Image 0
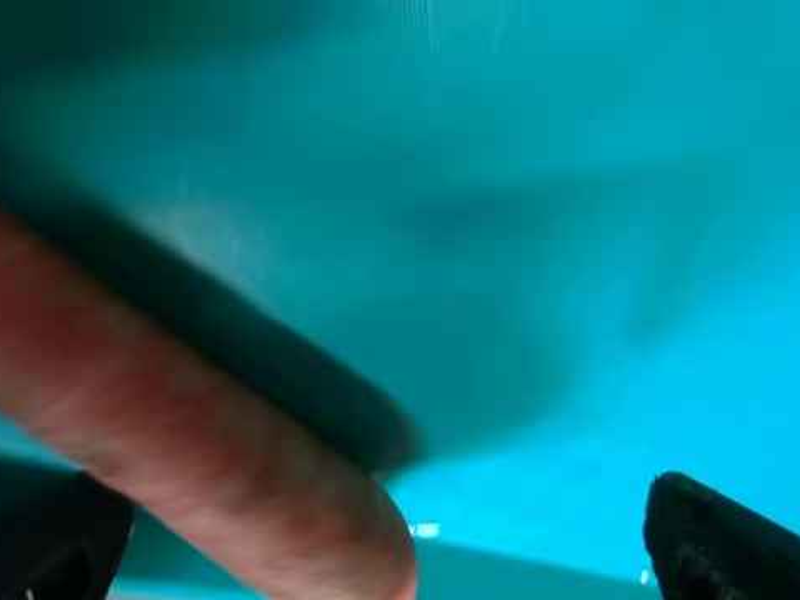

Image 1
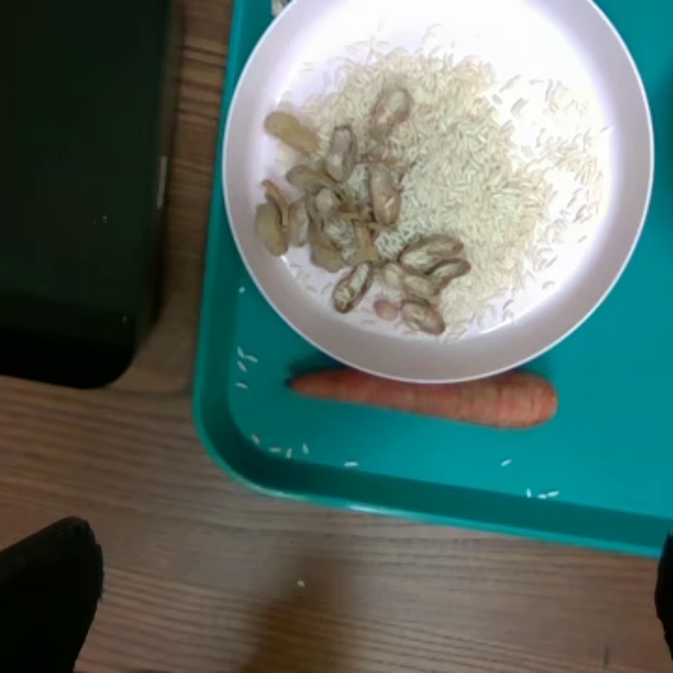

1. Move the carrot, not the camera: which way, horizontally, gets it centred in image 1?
Left.
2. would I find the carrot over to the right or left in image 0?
Left.
